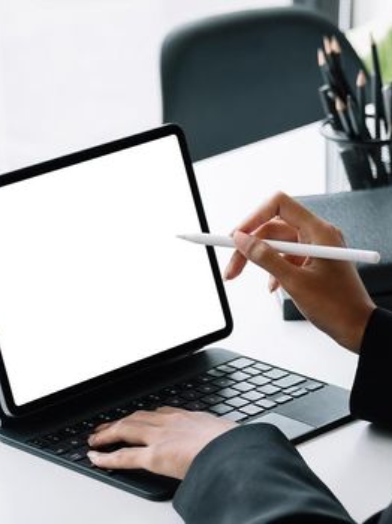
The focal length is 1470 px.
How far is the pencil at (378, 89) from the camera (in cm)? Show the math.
Opposite edges: (372, 41), (382, 137)
Real span across the line of sight ≈ 12.0 cm
Span in the image = √((382 - 372)² + (137 - 41)²) = 97 px
Depth = focal length × real span / span in the image = 1470 × 12.0 / 97 = 181.9 cm
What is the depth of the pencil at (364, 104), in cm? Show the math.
Opposite edges: (361, 70), (369, 140)
Real span across the line of sight ≈ 8.5 cm
Span in the image = √((369 - 361)² + (140 - 70)²) = 70 px
Depth = focal length × real span / span in the image = 1470 × 8.5 / 70 = 178.5 cm
